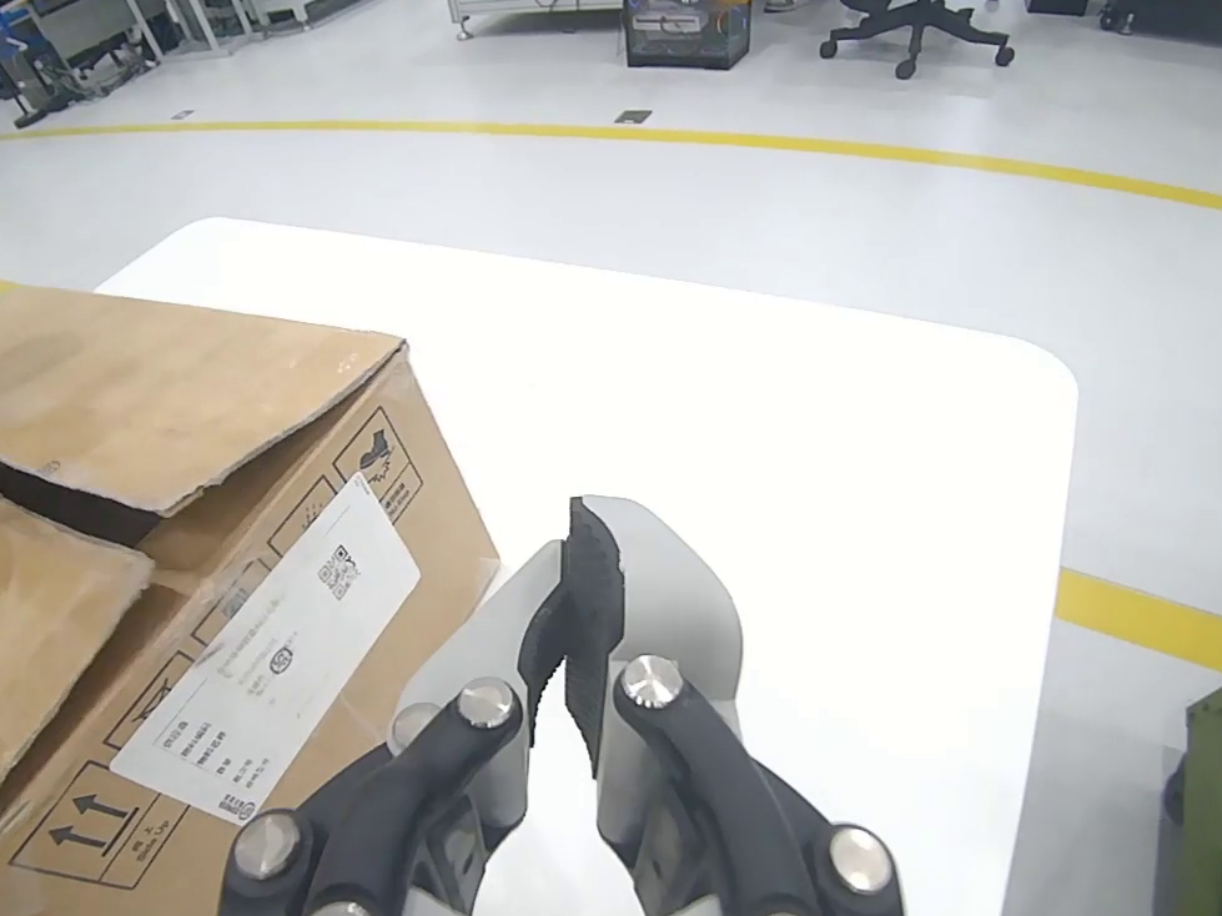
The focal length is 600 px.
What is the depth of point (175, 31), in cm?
395.7
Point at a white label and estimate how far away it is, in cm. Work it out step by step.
Position in the image: (235, 720)
Edge pixels: (174, 797), (398, 532)
Span in pixels = √((398 − 174)² + (797 − 532)²) = 347 px
Real span ≈ 12.5 cm
Depth = focal length × real span / span in pixels = 600 × 12.5 / 347 = 21.6 cm
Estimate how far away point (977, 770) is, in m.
0.262
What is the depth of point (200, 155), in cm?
269.1
